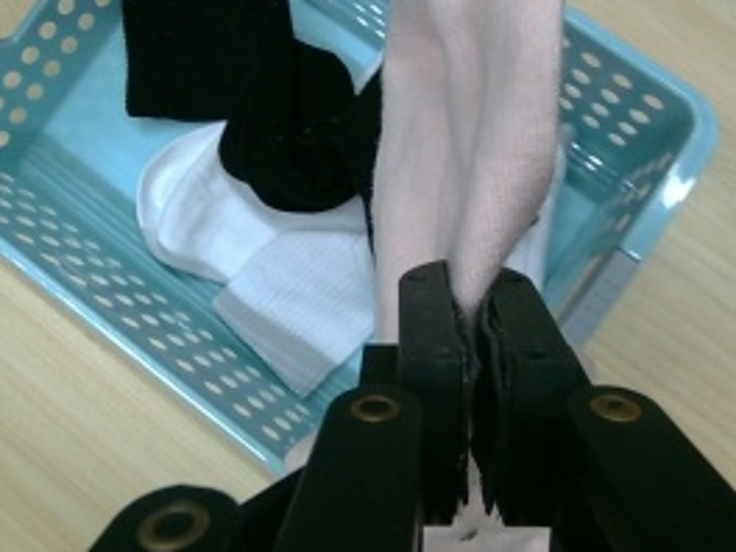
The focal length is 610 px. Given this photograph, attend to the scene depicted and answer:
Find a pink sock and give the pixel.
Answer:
(472, 96)

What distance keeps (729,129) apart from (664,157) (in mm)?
91

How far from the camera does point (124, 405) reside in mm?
332

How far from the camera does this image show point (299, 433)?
0.27m

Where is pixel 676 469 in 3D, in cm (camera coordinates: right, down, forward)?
(3.1, 2.0, 5.9)

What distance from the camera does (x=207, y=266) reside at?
32.2 cm

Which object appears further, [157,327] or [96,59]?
[96,59]

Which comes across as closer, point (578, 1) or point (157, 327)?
point (157, 327)

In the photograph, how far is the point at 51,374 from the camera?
13.32 inches

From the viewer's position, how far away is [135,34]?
1.068 feet

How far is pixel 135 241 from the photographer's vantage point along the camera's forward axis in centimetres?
33.3

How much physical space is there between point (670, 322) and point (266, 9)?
25.8 centimetres

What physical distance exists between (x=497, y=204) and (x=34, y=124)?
0.32 meters

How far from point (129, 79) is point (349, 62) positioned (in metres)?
0.11

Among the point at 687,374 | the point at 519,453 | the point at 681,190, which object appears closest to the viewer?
the point at 519,453

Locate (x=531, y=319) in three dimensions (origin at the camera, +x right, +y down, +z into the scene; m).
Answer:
(0.024, 0.006, 0.088)

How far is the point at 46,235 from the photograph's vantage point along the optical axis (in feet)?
0.94

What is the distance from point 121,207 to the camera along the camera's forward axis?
0.34m
